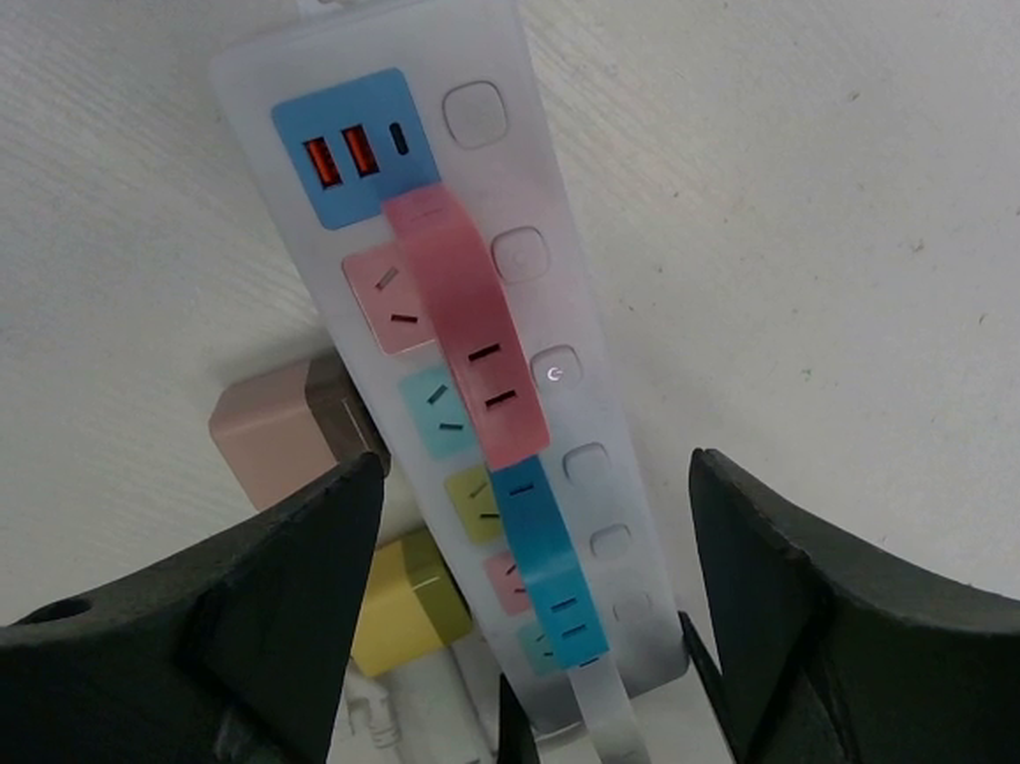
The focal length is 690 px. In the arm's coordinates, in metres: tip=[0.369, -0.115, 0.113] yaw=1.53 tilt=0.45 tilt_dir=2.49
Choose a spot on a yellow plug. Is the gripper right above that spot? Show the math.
Yellow plug: at (413, 609)
Going straight down, the gripper lands at: (468, 286)
Gap right in the picture ≈ -0.031 m
Gap up in the picture ≈ -0.114 m
Picture right, in the arm's axes = (cos(yaw), sin(yaw)) = (cos(1.53), sin(1.53)) = (0.041, 0.999)
Picture up, in the arm's axes = (-sin(yaw), cos(yaw)) = (-0.999, 0.041)
Move = gap right × picture right + gap up × picture up = -0.031 × (0.041, 0.999) + (-0.114) × (-0.999, 0.041) = (0.113, -0.036) m
New position = tip + move = (0.369, -0.115) + (0.113, -0.036) = (0.482, -0.151) m
Length of the move = √(0.113² + (-0.036)²) = 0.119 m
Lined up (within 0.02 m)? 0.119 ≥ 0.02, so no
